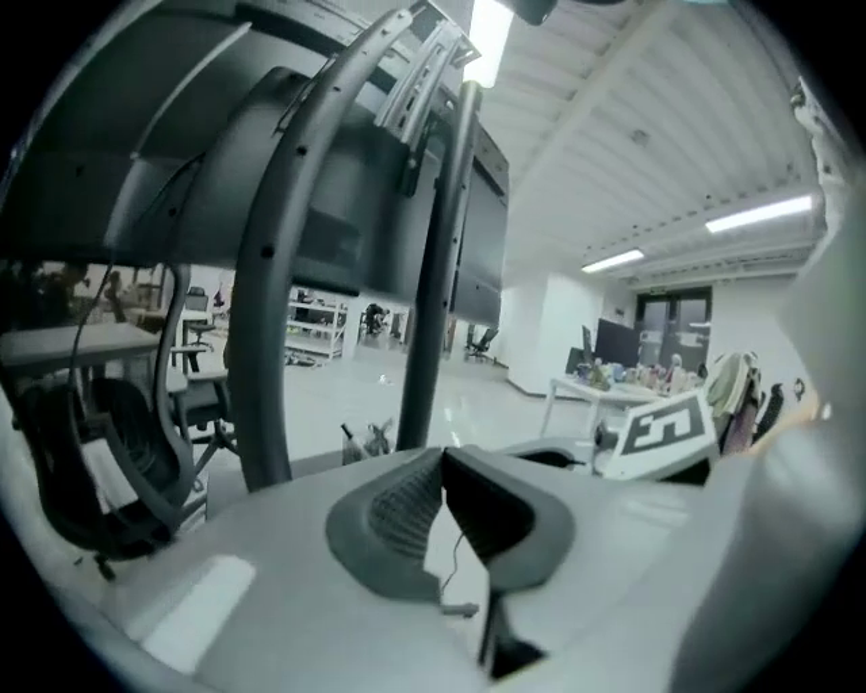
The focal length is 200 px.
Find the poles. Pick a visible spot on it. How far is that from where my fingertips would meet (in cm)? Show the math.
Where the fingertips would meet: at (450, 439), depth ≈ 11.0 cm
Poles: at (439, 271), depth ≈ 27.3 cm
Ahead = object depth - fingertip depth = 27.3 - 11.0 = 16.3 cm
Right of the fingertips ≈ -0.5 cm
Down from the fingertips ≈ -15.6 cm
Straight-line distance = sqrt(ahead^2 + right^2 + down^2) = sqrt(16.3^2 + (-0.5)^2 + (-15.6)^2) = 22.6 cm
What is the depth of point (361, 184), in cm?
23.9
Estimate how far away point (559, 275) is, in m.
3.266
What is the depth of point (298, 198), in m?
0.126
